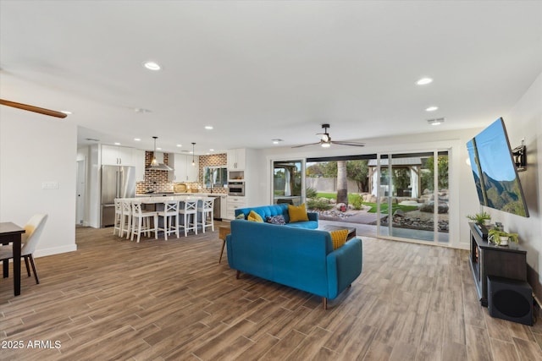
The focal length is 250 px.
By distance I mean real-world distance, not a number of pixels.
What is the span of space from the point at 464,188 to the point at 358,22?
4.85m

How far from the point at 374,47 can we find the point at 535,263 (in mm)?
2915

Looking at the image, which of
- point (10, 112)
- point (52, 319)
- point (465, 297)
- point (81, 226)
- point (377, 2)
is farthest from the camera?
point (81, 226)

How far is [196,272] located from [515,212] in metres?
3.95

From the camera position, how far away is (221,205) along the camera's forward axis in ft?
28.5

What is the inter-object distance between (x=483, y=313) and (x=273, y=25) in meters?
3.37

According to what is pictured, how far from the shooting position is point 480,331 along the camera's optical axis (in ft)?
7.41

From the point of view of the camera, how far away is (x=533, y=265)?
9.14 ft

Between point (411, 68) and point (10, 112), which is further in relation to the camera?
point (10, 112)

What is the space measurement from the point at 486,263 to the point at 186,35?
145 inches

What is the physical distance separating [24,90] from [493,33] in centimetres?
471

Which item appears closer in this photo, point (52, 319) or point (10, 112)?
point (52, 319)

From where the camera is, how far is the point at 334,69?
242cm

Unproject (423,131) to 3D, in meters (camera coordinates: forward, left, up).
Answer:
(5.21, -3.18, 1.02)

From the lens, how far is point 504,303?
8.06 feet

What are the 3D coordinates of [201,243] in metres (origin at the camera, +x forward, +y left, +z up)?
(5.40, 1.49, -1.35)

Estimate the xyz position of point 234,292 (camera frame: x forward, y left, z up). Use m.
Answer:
(3.01, 0.44, -1.35)

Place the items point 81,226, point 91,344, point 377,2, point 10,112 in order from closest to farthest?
point 377,2
point 91,344
point 10,112
point 81,226

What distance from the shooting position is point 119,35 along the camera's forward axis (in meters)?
1.86

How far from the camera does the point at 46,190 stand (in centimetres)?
436

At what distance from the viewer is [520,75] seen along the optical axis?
2543 mm

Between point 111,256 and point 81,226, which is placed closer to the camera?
point 111,256

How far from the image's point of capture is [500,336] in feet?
7.19
